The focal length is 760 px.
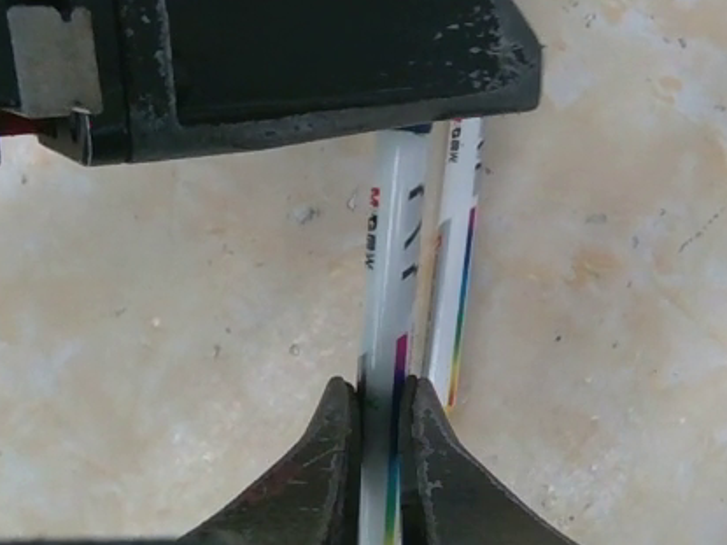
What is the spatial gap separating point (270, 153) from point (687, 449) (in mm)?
149

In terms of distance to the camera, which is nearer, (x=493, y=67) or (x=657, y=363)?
(x=493, y=67)

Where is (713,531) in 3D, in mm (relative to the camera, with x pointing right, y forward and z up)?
(102, 212, -75)

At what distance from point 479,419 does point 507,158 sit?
76mm

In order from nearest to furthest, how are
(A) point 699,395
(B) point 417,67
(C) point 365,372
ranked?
(B) point 417,67
(C) point 365,372
(A) point 699,395

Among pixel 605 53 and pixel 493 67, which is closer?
pixel 493 67

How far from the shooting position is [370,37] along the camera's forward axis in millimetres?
115

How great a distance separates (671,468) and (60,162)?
0.656 ft

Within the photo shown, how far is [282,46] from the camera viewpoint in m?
0.105

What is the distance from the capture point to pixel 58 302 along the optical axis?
22.6cm

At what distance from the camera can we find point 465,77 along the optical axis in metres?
0.127

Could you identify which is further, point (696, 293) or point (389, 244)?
point (696, 293)

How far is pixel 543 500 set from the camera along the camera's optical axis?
0.706ft

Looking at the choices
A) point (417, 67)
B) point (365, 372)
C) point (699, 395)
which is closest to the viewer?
point (417, 67)

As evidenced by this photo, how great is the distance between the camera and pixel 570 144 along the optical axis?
0.219m

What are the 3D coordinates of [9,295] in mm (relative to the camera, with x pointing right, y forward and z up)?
(-103, 227, -7)

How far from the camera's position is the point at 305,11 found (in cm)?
10.7

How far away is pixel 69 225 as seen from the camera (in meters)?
0.227

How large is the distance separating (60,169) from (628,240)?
168 millimetres

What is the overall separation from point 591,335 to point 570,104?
6.8 centimetres

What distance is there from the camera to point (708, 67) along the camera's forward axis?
218 mm

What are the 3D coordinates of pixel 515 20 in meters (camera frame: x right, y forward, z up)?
(0.027, 0.131, 0.044)

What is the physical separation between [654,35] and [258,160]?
122 mm
